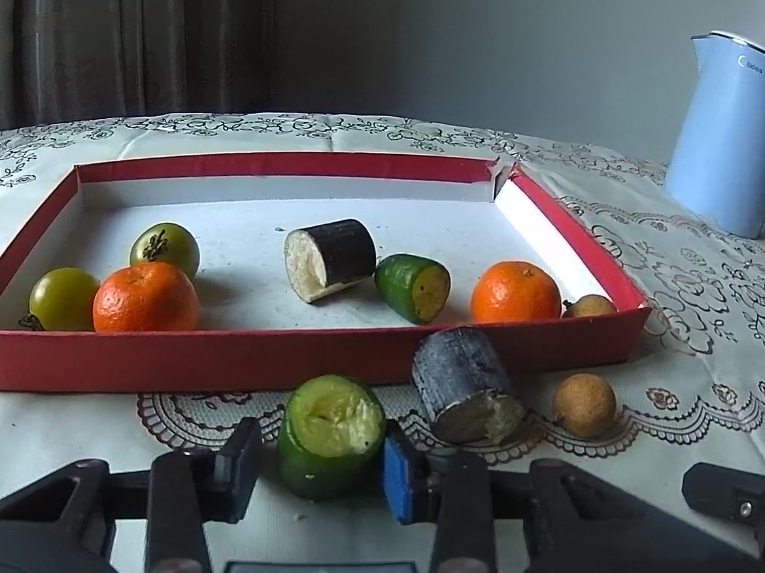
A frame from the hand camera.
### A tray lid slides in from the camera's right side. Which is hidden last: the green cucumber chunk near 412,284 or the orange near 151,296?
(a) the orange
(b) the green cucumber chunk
a

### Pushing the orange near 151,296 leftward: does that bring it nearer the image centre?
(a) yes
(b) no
b

